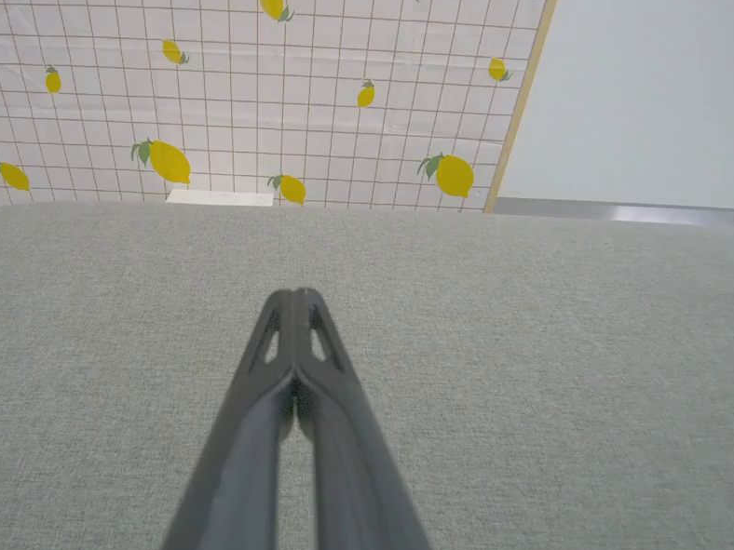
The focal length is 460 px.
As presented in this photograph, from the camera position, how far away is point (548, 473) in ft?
0.799

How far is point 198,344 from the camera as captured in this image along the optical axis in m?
0.275

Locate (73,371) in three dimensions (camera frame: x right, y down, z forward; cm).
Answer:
(-17.2, 5.8, 24.4)

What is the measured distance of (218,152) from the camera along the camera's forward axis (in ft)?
2.934

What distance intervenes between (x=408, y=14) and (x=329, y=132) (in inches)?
9.55

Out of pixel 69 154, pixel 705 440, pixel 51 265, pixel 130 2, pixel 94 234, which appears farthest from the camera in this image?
pixel 69 154

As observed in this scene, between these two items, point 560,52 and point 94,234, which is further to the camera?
point 560,52

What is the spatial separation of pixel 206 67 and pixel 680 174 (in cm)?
116.4

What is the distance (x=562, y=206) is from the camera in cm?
127.8

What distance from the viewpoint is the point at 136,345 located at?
0.268m

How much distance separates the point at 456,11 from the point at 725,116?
770 mm

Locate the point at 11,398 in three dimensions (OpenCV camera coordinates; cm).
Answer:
(-19.7, 7.0, 22.3)

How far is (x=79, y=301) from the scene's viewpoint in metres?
0.294

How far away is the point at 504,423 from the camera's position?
26.3 cm

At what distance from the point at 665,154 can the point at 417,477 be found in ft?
4.189

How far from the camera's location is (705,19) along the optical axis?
1059mm

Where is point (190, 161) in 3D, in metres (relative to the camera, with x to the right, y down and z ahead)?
(-0.361, -0.237, 0.896)

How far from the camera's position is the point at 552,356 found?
0.312 metres

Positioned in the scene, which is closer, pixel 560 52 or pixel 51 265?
pixel 51 265

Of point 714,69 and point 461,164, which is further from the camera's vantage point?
point 714,69

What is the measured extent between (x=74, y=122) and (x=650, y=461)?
0.989 m

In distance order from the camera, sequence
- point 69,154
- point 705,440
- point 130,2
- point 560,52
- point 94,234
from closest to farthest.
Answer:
point 705,440 → point 94,234 → point 130,2 → point 69,154 → point 560,52

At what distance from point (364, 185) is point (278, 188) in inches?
7.20
